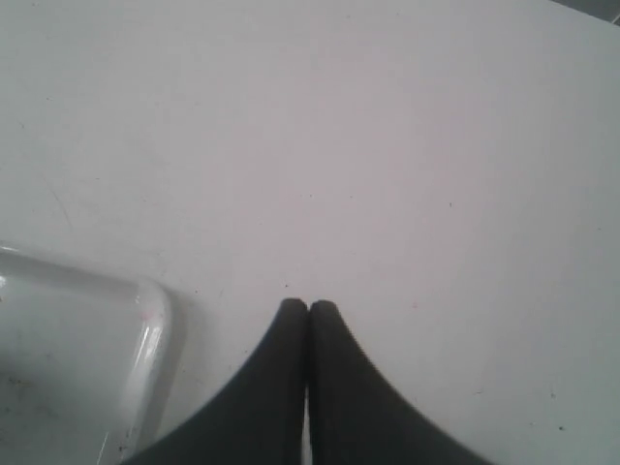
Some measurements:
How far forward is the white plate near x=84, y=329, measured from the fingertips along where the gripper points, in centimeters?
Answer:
15.5 centimeters from the fingertips.
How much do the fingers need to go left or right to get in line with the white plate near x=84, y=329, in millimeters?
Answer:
137 millimeters to the left, approximately.
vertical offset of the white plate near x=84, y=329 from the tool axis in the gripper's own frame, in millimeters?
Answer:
You'd move 101 millimeters down.
